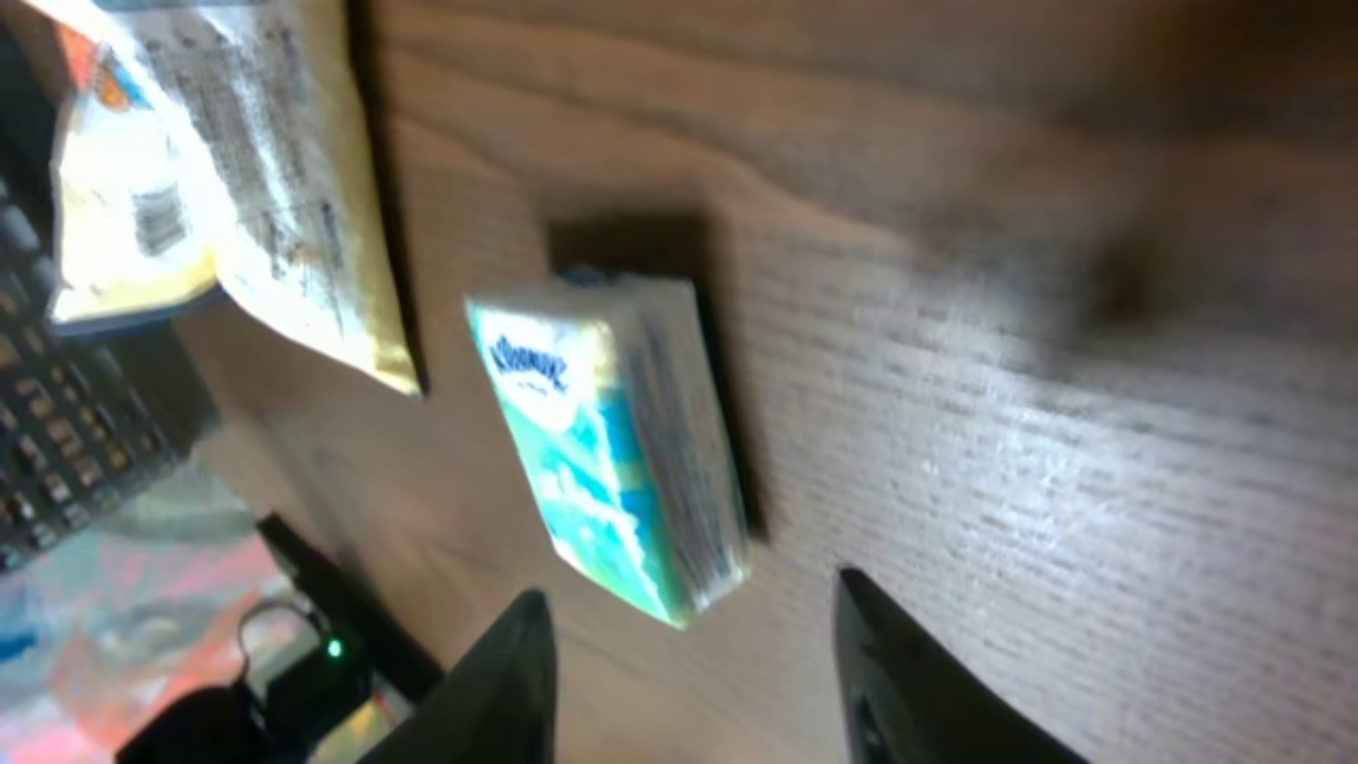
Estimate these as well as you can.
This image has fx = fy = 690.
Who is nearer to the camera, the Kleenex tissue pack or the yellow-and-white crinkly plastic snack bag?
The Kleenex tissue pack.

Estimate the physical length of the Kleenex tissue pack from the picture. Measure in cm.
7.2 centimetres.

